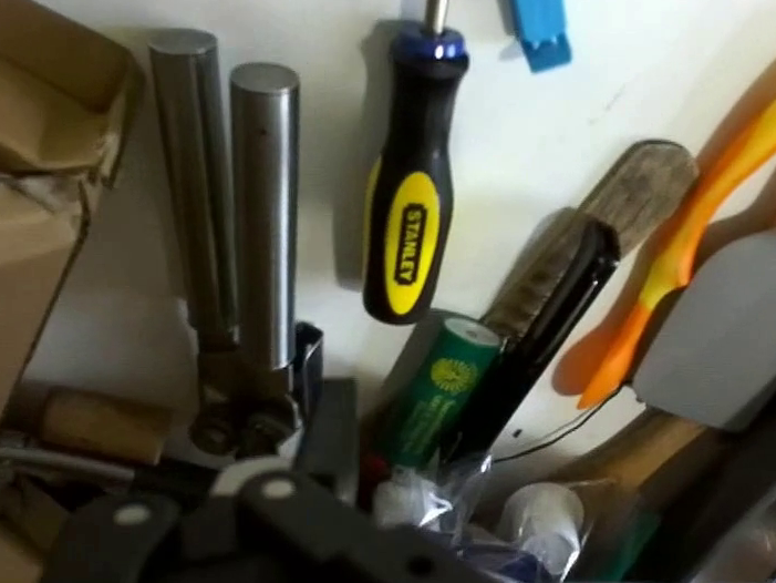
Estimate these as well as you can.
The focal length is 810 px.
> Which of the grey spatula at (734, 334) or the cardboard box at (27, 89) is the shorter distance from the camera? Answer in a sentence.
The nearer to the camera, of the grey spatula at (734, 334) and the cardboard box at (27, 89), is the cardboard box.
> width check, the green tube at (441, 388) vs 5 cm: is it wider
no
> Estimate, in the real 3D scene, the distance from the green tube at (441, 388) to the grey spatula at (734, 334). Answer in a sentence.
Taking depth into account, the green tube at (441, 388) and the grey spatula at (734, 334) are 106 mm apart.
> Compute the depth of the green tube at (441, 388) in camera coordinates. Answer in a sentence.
The distance between the lens and the green tube at (441, 388) is 296 mm.
